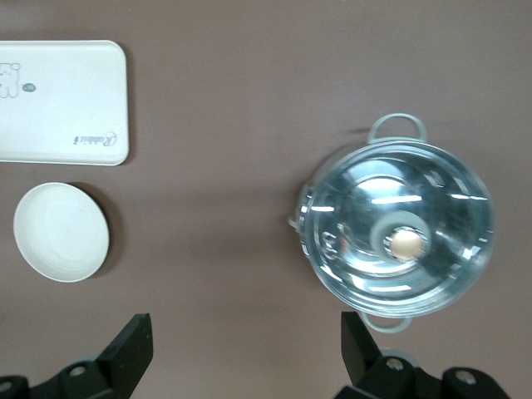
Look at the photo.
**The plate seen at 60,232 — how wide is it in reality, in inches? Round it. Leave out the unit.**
8

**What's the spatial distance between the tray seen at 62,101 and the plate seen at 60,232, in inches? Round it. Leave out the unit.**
10

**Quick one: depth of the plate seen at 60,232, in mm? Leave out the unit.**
642

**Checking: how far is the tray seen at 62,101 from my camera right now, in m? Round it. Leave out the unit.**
0.59

